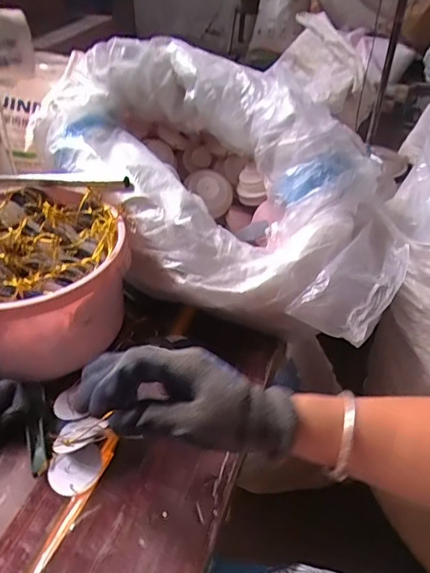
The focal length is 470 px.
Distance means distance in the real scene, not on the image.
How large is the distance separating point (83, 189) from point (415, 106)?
2184 millimetres

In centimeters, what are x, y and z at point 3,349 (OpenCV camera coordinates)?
(-20.8, 6.2, 46.6)

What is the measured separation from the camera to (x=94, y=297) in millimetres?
490

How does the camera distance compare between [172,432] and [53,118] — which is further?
[53,118]

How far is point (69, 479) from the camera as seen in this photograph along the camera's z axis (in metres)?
0.447

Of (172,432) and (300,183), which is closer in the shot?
(172,432)

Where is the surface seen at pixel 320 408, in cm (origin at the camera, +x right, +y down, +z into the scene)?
(8.7, 10.0, 38.3)

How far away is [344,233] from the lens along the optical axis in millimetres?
576

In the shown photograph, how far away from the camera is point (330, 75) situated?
6.852 ft

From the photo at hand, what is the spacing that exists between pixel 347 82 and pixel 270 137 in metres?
1.689

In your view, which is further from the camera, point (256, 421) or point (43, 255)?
point (43, 255)

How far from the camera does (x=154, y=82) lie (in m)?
0.702

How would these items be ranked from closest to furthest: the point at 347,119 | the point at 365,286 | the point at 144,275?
the point at 365,286, the point at 144,275, the point at 347,119

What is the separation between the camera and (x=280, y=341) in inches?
23.22

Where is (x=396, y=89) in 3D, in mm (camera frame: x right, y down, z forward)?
(858, -933, 2219)

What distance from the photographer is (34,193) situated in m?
0.565

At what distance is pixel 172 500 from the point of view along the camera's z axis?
1.435 feet

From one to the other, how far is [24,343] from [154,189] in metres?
0.228

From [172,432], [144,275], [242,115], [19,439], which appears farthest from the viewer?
[242,115]

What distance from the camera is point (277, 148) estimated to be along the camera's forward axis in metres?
0.629

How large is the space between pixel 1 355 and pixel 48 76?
1.504 metres

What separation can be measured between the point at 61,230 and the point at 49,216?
0.022 m

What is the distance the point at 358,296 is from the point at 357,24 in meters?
2.288
